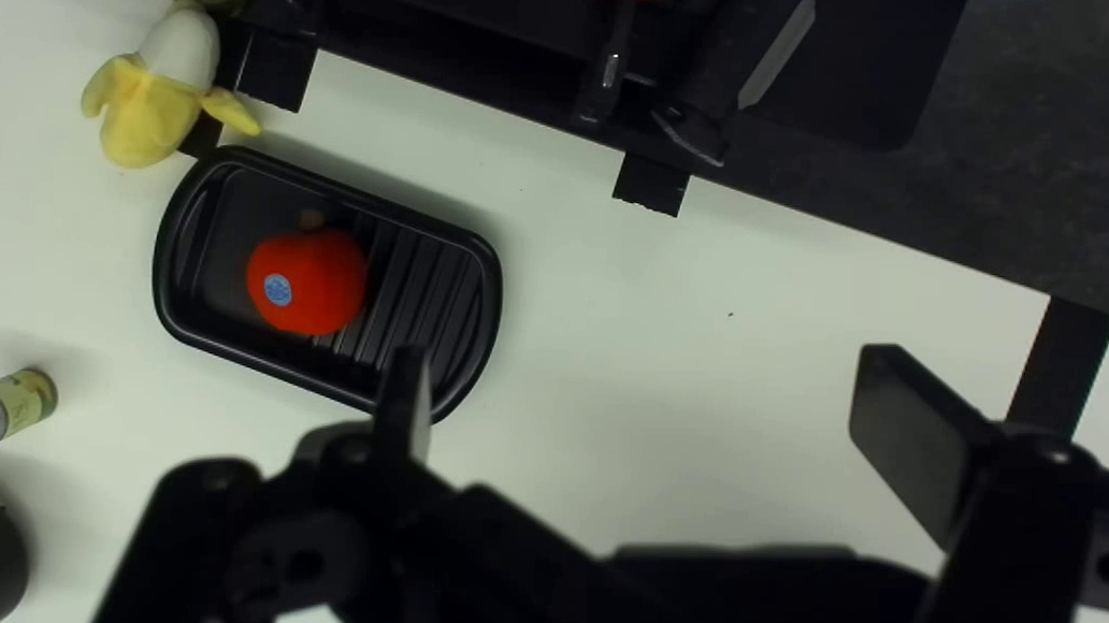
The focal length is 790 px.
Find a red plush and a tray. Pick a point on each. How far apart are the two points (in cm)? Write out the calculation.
Red plush: pixel (317, 281), depth ≈ 52.3 cm
Tray: pixel (428, 288), depth ≈ 58.3 cm
Offset in the image plane ≈ 6.9 cm
Depth offset = 58.3 − 52.3 = 6.0 cm
Straight-line distance = √(offset in the image plane² + depth offset²) = √(6.9² + 6.0²) = 9.1 cm
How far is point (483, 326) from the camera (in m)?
0.574
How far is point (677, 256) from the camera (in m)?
0.580
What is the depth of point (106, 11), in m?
0.581
